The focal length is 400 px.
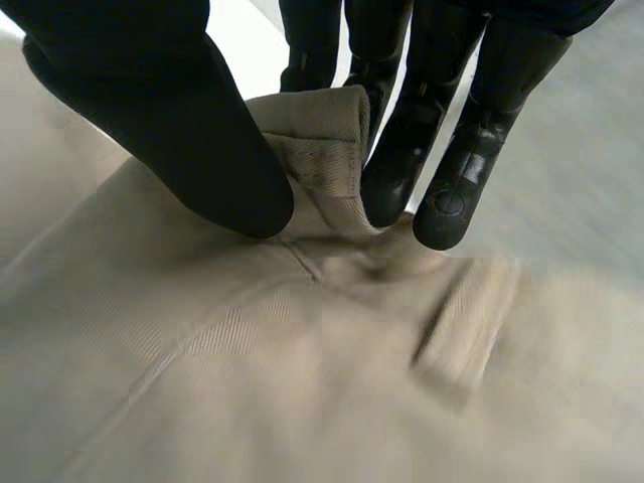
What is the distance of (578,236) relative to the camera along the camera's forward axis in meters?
0.60

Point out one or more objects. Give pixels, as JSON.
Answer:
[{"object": "cloth", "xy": [317, 142]}]

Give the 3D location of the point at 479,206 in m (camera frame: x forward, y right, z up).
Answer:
(0.725, 0.295, 0.057)

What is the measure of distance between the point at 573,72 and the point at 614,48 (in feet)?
0.22

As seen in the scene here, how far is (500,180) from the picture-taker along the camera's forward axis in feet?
2.35

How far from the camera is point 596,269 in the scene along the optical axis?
57.3 cm

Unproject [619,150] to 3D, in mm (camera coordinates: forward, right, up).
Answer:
(610, 468, 136)

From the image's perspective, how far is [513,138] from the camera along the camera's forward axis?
72.9cm

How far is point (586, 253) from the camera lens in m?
0.59

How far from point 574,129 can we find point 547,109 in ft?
0.22

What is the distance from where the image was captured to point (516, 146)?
0.72 metres

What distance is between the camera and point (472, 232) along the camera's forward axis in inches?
28.10

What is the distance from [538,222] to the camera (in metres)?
0.65

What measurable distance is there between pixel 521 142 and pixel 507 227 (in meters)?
0.17
